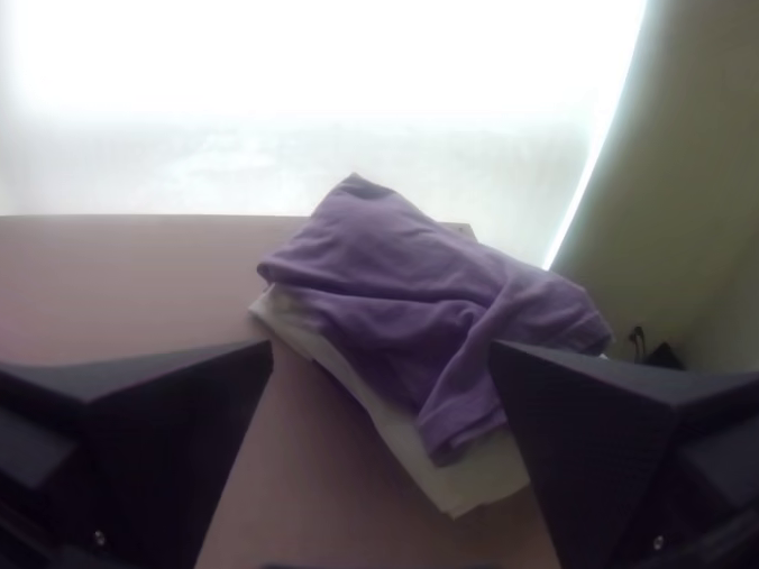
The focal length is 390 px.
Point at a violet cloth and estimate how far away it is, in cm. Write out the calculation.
Position in the image: (414, 294)
Edge pixels: (358, 371), (490, 248)
Span in the image = sqrt((490 - 358)^2 + (371 - 248)^2) = 180 px
Physical span ≈ 14.8 cm
Distance from the camera = focal length * physical span / span in the image = 390 * 14.8 / 180 = 32.1 cm
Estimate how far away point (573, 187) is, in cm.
77.7
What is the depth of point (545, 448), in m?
0.08
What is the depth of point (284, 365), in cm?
38.7
